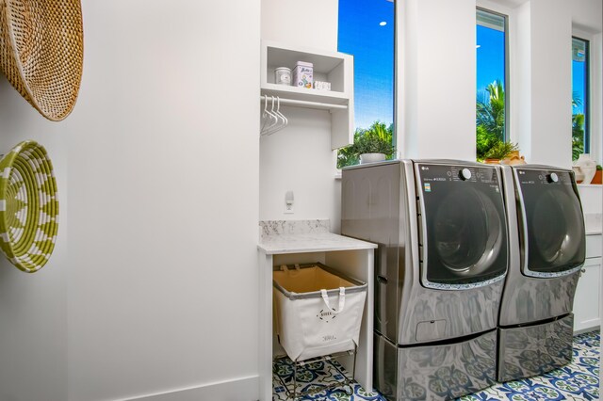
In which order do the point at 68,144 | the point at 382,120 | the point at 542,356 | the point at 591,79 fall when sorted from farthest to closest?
the point at 591,79 → the point at 382,120 → the point at 542,356 → the point at 68,144

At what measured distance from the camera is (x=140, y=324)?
1503mm

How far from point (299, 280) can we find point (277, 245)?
0.53 m

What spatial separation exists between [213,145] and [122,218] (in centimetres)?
53

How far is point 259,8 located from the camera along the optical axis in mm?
1687

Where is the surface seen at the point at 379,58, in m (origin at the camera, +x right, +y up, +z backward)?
(0.61, 1.12, -2.58)

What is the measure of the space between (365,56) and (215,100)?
1.44 m

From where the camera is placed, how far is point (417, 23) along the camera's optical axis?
2.46 metres

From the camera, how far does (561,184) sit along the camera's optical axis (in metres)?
2.02

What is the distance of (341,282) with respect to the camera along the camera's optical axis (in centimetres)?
188

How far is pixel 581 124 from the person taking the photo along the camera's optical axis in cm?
342

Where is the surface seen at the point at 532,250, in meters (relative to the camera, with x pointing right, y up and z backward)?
(1.31, -0.29, -1.86)

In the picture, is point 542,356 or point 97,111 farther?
point 542,356

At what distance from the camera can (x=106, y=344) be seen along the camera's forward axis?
1455 mm

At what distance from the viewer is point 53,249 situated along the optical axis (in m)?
1.17

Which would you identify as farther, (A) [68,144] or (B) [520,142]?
(B) [520,142]

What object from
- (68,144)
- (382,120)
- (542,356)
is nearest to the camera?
(68,144)

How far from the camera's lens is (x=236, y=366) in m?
1.65

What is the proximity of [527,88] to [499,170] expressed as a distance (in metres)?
1.62

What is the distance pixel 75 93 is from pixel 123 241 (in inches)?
25.4

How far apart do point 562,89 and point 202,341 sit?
3.65 metres

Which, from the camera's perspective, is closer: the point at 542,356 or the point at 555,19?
the point at 542,356

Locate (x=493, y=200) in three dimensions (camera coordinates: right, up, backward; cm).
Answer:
(102, 0, -175)
